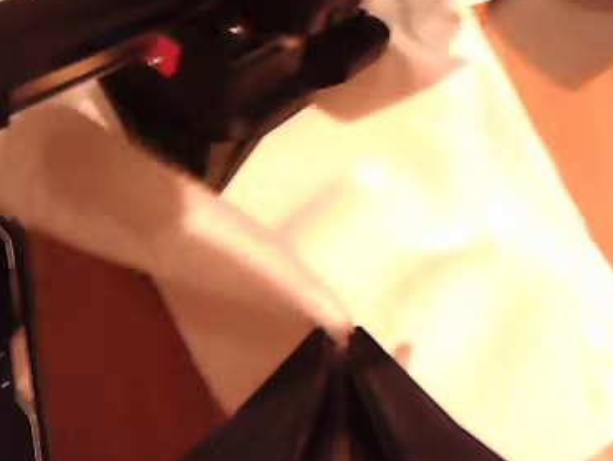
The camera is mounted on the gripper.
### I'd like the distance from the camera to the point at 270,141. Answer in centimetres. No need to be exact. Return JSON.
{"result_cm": 26}

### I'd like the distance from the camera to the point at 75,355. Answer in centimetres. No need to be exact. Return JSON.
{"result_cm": 23}

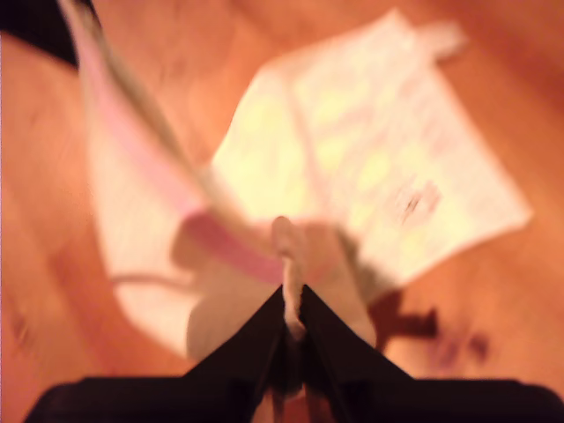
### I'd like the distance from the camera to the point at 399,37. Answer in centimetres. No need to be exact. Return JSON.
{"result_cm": 38}

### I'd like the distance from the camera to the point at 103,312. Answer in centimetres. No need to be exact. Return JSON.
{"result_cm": 33}

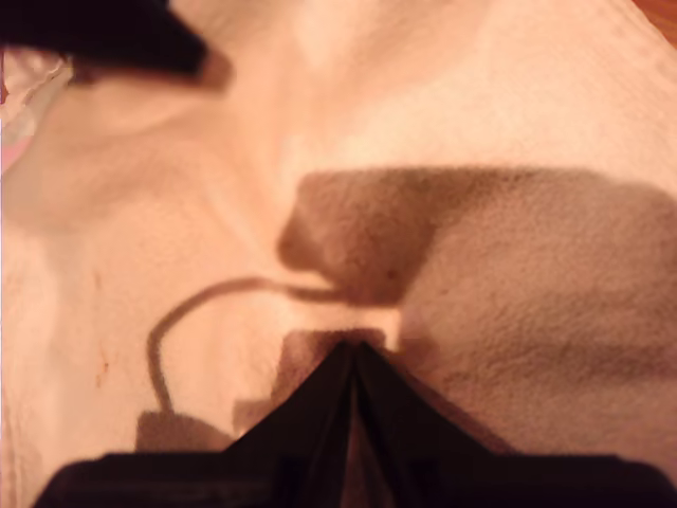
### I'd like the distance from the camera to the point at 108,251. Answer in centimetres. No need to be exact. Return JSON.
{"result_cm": 16}

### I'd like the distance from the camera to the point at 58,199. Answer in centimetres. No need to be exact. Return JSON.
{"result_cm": 17}

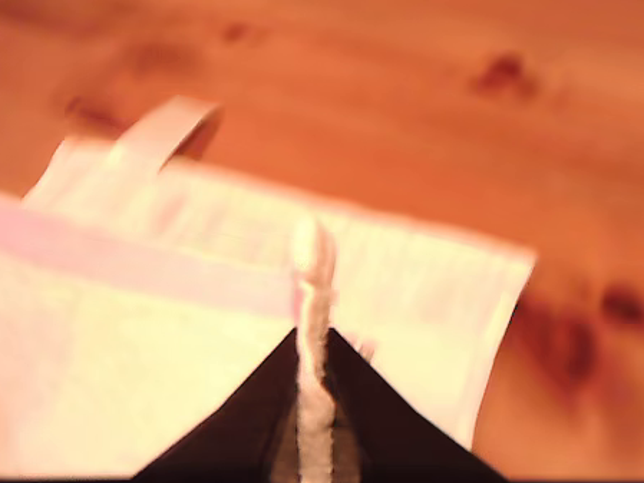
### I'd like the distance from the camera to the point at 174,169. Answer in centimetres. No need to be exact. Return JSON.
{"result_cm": 30}

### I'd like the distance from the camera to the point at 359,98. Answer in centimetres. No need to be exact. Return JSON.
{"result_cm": 31}

